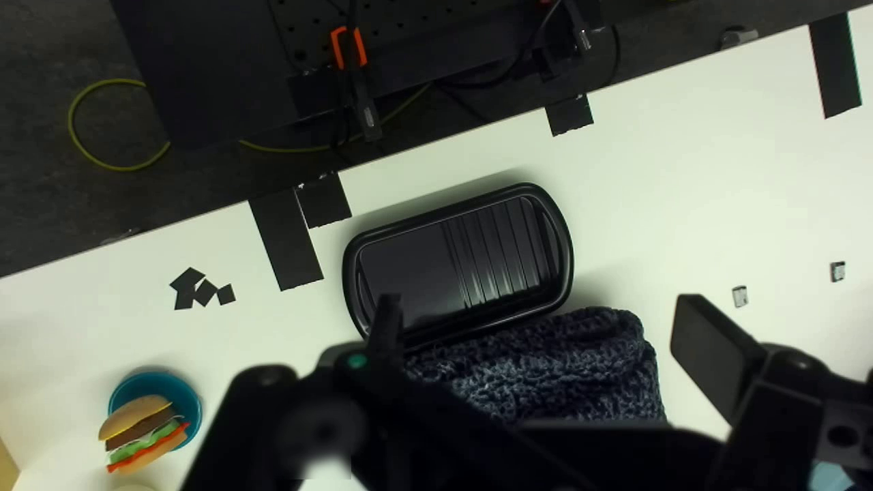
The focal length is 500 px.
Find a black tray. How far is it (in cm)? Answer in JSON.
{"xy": [470, 260], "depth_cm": 58.1}
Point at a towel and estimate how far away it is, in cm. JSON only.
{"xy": [593, 361], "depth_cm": 51.6}
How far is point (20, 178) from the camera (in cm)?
128.2
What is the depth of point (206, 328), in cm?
57.5
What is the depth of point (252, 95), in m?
0.491
